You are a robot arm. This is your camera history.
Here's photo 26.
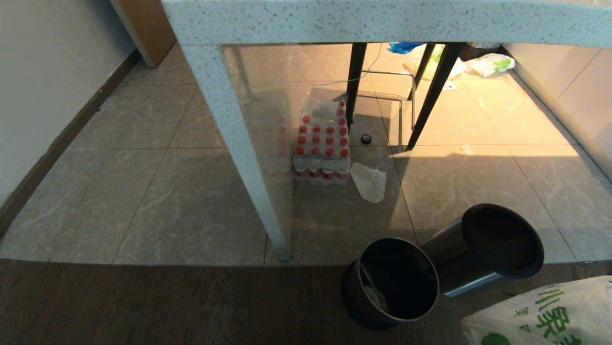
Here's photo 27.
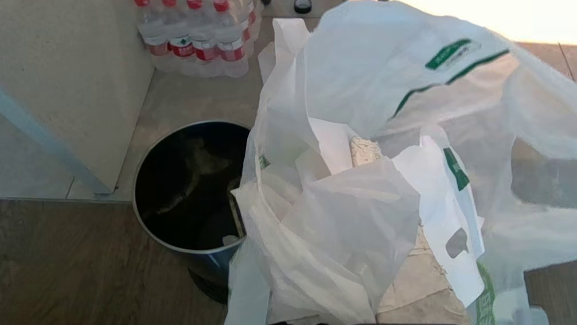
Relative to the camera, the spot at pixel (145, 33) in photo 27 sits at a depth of 36 inches.
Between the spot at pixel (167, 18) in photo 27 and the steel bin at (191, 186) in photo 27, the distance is 18 inches.
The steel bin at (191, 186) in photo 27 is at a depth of 25 inches.
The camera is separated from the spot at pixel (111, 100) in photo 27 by 32 inches.
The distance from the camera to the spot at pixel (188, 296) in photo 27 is 28 inches.
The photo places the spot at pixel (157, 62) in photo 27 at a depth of 39 inches.
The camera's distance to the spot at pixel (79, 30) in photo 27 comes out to 28 inches.
